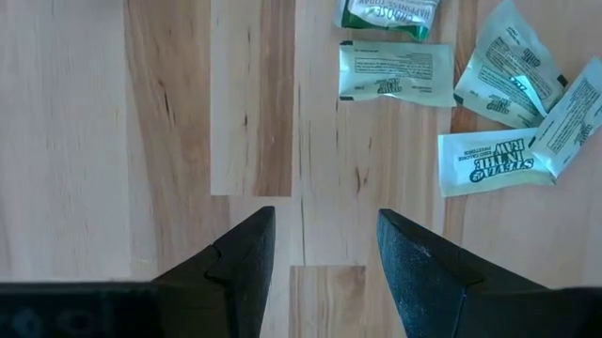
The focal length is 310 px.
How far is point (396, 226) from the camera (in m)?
0.09
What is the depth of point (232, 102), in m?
0.16
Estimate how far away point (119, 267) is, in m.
0.17
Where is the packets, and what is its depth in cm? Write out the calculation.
Location: (395, 73)
Opposite edges: (339, 71), (452, 76)
Span in the image = √((452 - 339)² + (76 - 71)²) = 113 px
True span ≈ 6.3 cm
Depth = focal length · true span / span in the image = 310 · 6.3 / 113 = 17.3 cm
